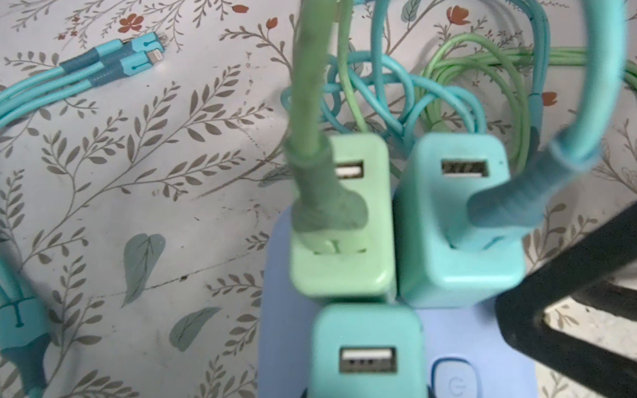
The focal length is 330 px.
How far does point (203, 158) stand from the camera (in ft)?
0.604

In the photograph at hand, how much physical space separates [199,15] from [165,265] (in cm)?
14.6

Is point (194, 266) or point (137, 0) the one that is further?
point (137, 0)

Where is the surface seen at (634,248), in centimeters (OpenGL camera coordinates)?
(6.9, -1.0, -6.2)

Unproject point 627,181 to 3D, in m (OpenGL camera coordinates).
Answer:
(0.161, 0.009, -0.150)

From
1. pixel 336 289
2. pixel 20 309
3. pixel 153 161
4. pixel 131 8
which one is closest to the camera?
pixel 336 289

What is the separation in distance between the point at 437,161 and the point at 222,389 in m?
0.124

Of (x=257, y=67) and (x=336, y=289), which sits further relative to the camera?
(x=257, y=67)

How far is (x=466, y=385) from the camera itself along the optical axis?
102 millimetres

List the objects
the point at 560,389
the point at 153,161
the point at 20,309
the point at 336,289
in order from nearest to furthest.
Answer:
the point at 336,289 → the point at 560,389 → the point at 20,309 → the point at 153,161

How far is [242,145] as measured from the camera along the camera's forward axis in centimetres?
18.4

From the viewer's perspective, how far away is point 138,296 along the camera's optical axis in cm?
16.1

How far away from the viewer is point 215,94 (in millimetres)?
199

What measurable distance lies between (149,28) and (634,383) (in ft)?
0.891

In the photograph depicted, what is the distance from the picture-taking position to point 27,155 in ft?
0.644

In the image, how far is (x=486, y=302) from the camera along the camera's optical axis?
0.111 metres

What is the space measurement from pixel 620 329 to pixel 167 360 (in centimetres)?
20.1

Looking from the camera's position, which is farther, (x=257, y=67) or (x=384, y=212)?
(x=257, y=67)

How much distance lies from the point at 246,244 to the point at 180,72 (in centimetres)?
10.8

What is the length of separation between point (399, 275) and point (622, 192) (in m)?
0.147

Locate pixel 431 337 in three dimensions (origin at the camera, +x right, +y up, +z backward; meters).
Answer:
(0.040, -0.046, -0.110)

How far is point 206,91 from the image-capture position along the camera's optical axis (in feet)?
0.655

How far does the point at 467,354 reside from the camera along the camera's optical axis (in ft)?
0.348
